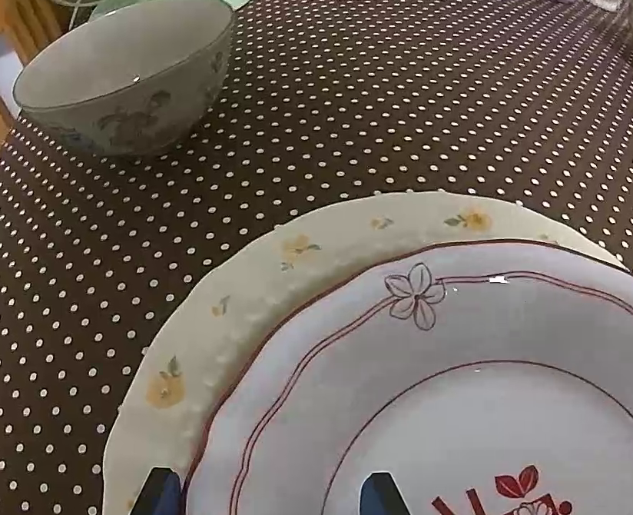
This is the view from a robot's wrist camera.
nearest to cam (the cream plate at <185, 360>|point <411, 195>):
the cream plate at <185, 360>
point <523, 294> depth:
5 inches
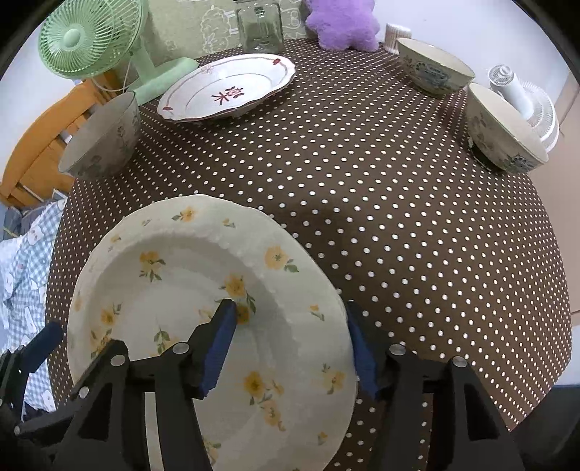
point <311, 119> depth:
8 inches
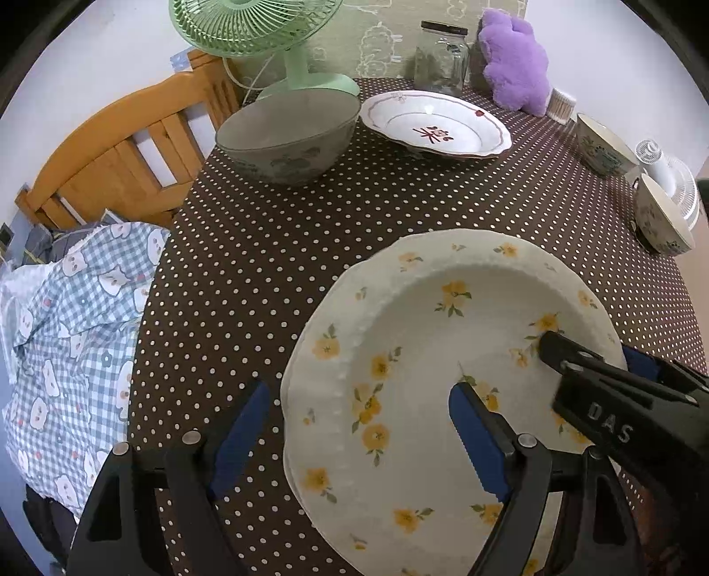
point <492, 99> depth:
14 inches
